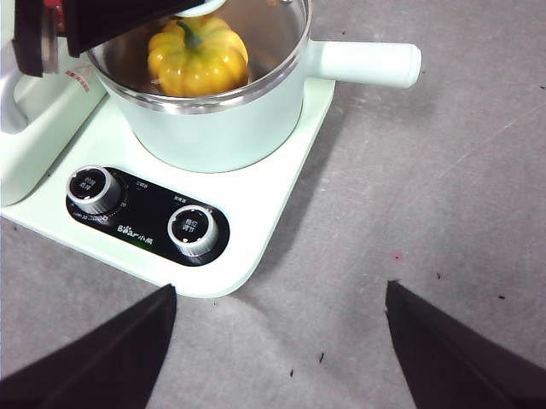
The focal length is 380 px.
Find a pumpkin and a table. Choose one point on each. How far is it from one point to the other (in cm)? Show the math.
Pumpkin: at (199, 55), depth ≈ 30.2 cm
Table: at (444, 187), depth ≈ 37.2 cm
Offset in the image plane ≈ 24.4 cm
Depth offset = 37.2 - 30.2 = 7.0 cm
Total distance = √(offset in the image plane² + depth offset²) = √(24.4² + 7.0²) = 25.4 cm
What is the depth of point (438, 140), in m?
0.396
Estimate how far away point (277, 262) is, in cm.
34.2
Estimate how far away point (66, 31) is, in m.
0.181
